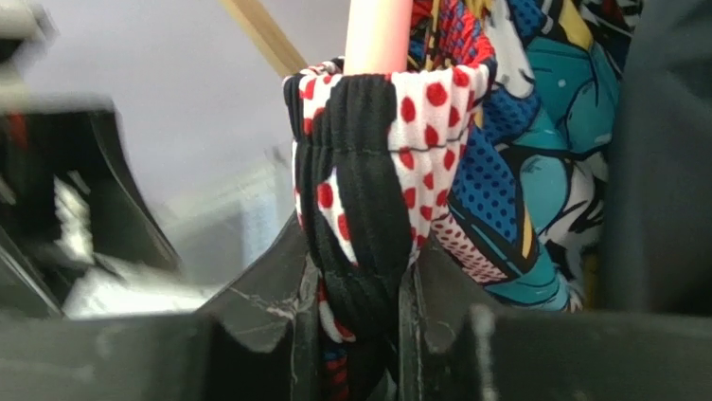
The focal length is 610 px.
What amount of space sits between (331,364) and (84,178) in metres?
0.325

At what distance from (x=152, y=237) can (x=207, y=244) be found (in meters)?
0.403

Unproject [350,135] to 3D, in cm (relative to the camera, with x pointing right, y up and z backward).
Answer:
(-0.1, 1.0, -9.3)

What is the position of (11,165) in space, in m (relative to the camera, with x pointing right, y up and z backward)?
(-0.196, 0.020, -0.350)

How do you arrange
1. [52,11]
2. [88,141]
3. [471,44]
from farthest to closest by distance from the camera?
[52,11], [88,141], [471,44]

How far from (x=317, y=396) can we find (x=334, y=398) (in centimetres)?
1.5

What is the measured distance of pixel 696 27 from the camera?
0.229m

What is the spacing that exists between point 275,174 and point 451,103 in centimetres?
69.6

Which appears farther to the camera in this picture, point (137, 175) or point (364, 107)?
point (137, 175)

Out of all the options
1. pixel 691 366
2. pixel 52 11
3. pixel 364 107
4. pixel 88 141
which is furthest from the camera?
pixel 52 11

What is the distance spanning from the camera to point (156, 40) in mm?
659

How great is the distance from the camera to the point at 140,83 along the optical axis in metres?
0.699

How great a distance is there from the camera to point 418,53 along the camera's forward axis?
133 millimetres

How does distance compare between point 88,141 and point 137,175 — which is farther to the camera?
point 137,175

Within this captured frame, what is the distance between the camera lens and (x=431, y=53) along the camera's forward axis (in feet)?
0.428

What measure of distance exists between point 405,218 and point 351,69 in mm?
27

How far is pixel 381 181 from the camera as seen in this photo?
0.307 ft

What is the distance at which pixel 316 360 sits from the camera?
0.281ft

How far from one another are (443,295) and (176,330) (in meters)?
0.057

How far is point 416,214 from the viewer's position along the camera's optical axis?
0.097 meters

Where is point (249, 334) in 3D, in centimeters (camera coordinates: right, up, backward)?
(-1.2, -1.5, -7.3)

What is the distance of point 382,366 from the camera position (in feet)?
0.335

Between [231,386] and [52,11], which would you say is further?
[52,11]
